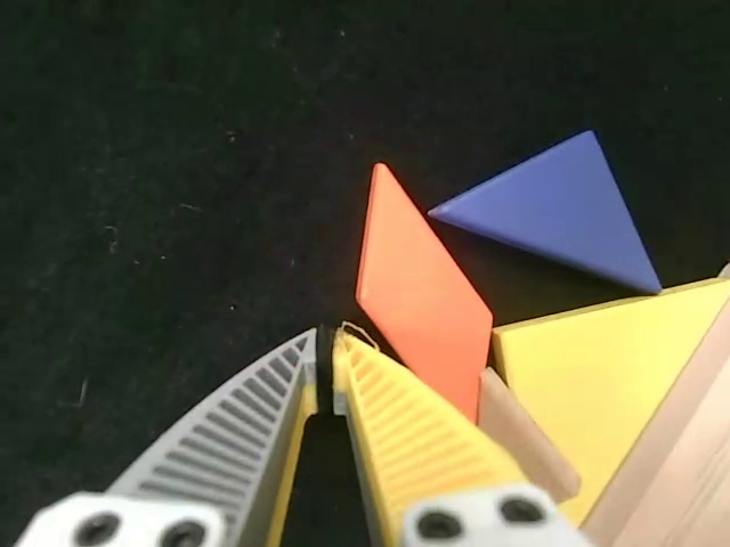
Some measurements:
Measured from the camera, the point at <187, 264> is 0.132 m away.
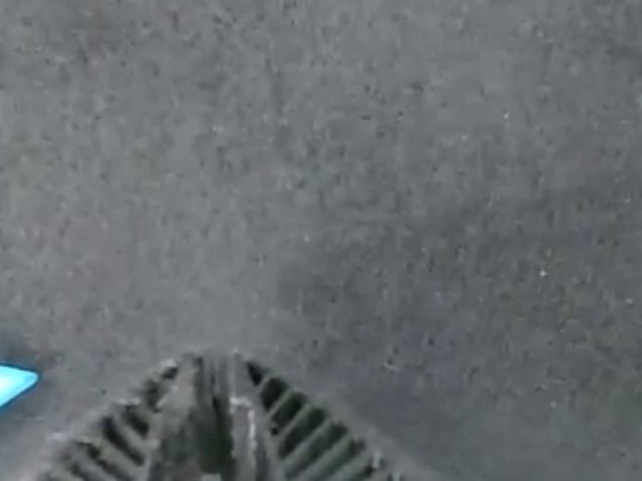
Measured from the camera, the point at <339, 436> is 0.109 m away.
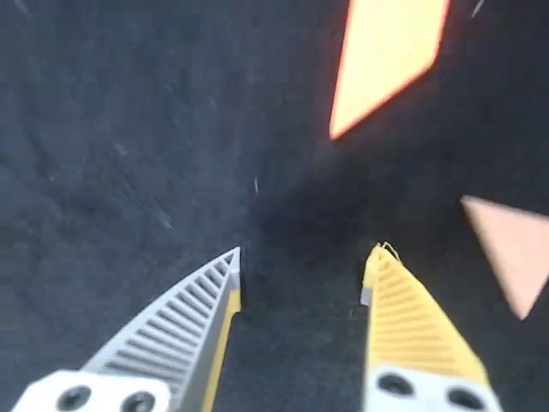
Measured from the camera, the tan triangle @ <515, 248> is 0.136 m away.
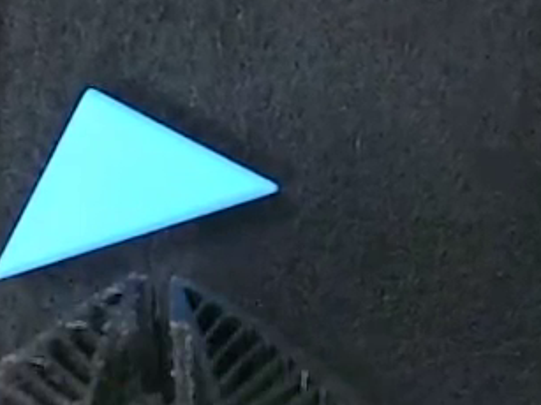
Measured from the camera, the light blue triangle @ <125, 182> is 0.125 m away.
